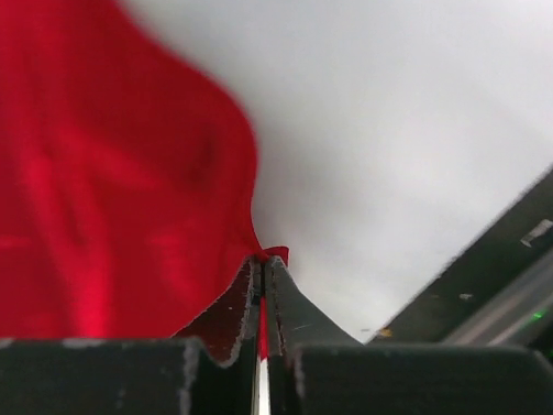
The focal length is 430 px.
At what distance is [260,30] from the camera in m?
0.142

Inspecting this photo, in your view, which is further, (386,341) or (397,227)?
(386,341)

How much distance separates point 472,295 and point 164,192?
0.151m

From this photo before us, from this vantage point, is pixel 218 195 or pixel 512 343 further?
pixel 512 343

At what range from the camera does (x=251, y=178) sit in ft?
0.543

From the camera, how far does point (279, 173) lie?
0.166 m

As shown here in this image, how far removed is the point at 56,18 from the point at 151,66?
0.036 m

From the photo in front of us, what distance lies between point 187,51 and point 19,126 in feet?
0.246

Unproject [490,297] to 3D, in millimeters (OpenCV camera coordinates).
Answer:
(103, 43, 205)

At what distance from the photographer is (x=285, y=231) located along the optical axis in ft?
0.585

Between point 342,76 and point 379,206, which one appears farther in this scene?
point 379,206

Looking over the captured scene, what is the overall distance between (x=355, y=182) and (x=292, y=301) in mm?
76

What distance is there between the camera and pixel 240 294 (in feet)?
0.342

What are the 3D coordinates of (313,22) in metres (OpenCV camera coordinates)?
(0.012, -0.060, 0.139)

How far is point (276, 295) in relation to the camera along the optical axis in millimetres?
103

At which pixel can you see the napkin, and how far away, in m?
(65, 171), 0.167 m

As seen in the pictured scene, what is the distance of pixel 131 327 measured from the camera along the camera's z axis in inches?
7.79

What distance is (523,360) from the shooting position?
3.2 cm
